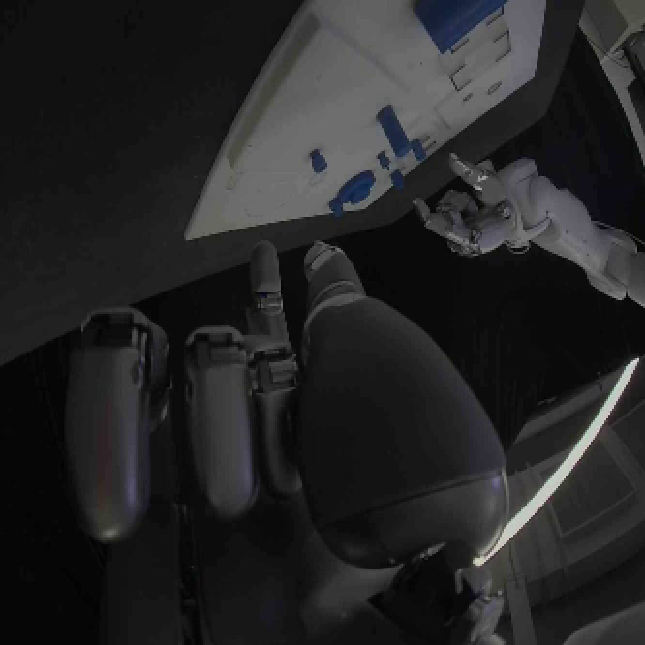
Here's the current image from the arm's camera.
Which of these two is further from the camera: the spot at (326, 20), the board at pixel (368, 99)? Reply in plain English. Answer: Of the spot at (326, 20) and the board at pixel (368, 99), the camera is farther from the board at pixel (368, 99).
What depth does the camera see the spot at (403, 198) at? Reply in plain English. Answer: As far as I can tell, the spot at (403, 198) is 25.3 in from the camera.
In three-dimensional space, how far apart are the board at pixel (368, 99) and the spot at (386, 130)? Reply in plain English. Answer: The segment joining the board at pixel (368, 99) and the spot at (386, 130) has a length of 1.4 in.
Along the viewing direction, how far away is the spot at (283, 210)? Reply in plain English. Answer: The spot at (283, 210) has a depth from the camera of 12.8 in.
